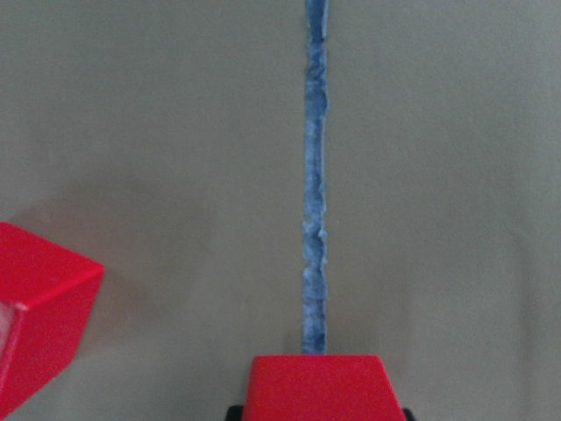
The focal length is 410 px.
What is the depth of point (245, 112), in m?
0.161
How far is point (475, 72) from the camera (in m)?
0.151
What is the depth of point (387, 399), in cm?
12.5
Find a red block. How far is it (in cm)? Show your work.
Pixel: (294, 388)
Edge pixels: (249, 388), (392, 388)
Apparent size = 392 − 249 = 143 px
True size ≈ 4.6 cm
Distance from the camera = focal length × true size / apparent size = 410 × 4.6 / 143 = 13.2 cm
